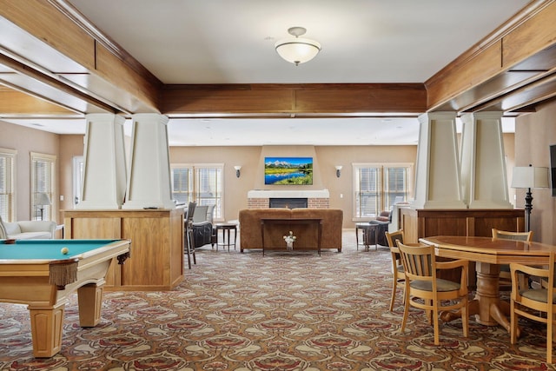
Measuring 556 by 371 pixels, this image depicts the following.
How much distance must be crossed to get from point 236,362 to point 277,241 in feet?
19.1

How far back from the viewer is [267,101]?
20.2ft

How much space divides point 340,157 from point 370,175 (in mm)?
1177

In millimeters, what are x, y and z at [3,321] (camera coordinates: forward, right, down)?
(4500, -2922, 1454)

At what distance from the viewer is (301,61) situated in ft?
13.8

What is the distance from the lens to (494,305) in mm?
4238

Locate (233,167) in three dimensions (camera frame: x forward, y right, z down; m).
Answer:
(14.12, -1.50, -0.61)

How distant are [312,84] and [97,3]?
333cm

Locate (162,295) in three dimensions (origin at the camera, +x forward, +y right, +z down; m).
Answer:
(5.60, -1.54, 1.46)

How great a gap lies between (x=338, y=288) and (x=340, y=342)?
211 cm

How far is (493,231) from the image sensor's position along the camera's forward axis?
5.05 meters

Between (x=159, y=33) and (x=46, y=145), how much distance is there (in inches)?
342

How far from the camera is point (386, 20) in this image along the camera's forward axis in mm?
3824

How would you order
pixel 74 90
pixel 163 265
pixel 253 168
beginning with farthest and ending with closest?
pixel 253 168 > pixel 163 265 > pixel 74 90

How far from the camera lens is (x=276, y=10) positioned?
11.9ft

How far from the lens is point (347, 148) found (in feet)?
46.2

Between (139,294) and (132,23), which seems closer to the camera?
(132,23)

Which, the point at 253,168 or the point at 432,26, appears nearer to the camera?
the point at 432,26

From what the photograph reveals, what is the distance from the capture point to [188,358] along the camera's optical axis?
11.4 feet

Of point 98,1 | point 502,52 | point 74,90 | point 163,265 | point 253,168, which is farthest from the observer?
point 253,168

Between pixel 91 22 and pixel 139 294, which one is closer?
pixel 91 22

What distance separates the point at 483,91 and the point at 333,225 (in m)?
4.85

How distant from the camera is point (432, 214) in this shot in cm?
598
